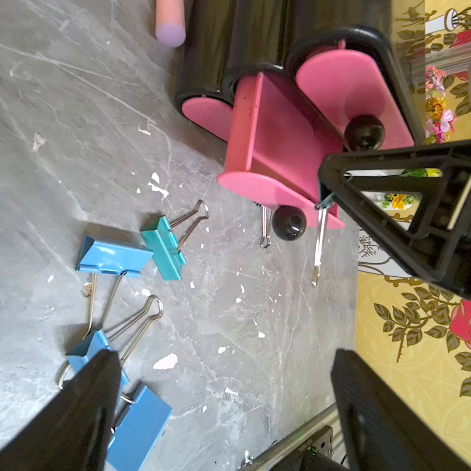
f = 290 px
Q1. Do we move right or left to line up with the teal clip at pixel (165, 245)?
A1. left

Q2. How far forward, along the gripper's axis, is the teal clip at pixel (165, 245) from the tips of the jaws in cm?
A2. 14.7 centimeters

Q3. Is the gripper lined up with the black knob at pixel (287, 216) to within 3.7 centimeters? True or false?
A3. false

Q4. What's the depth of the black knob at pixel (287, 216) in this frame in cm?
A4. 25.3 centimeters

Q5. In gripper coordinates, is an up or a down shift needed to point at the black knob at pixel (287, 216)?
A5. down

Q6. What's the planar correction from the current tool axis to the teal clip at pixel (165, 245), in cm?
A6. left by 4.8 centimeters, then down by 5.9 centimeters

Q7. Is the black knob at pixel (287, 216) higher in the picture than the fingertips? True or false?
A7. true

